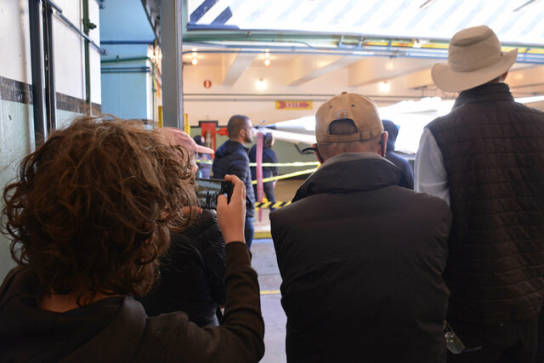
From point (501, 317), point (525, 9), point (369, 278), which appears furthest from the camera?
point (525, 9)

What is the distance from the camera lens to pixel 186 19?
13.2 ft

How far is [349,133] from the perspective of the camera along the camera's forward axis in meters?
1.53

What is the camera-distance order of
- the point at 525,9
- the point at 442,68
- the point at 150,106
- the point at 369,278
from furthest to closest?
1. the point at 150,106
2. the point at 525,9
3. the point at 442,68
4. the point at 369,278

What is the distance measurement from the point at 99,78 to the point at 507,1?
499 cm

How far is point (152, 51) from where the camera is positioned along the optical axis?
717 centimetres

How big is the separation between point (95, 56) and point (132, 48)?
12.4 feet

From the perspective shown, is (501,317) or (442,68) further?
(442,68)

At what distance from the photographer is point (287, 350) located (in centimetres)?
135

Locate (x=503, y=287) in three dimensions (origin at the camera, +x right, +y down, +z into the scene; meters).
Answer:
(0.92, 0.42, 1.54)

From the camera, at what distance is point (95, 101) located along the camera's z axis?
3.24m

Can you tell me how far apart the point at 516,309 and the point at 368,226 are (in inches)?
31.9

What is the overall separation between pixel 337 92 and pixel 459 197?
1703cm

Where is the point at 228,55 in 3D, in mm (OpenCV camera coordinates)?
(-1480, -4254, 13055)

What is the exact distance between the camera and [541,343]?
169 centimetres

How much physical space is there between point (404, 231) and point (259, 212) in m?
5.51

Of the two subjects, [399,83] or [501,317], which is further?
[399,83]

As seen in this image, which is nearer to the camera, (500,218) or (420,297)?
(420,297)

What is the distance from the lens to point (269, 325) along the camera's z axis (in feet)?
11.8

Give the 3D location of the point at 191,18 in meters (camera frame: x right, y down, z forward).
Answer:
(-0.85, -1.73, 4.09)

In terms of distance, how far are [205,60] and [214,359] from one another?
16334mm

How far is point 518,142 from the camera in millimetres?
1624

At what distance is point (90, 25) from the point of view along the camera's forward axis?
294 cm
